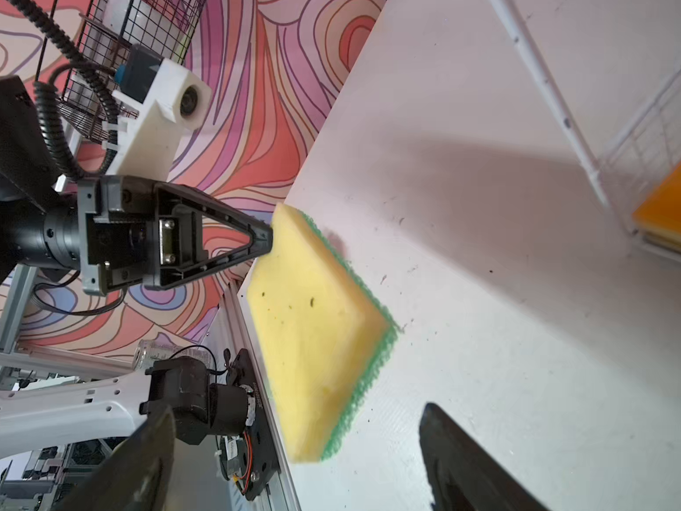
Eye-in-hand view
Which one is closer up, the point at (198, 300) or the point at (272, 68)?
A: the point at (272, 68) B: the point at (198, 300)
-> A
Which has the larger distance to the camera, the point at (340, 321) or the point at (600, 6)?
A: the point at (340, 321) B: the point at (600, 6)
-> B
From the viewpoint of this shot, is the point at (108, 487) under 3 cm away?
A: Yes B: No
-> B
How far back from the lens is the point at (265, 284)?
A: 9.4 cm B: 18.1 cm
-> B
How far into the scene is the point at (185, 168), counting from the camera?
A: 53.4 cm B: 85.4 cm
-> A
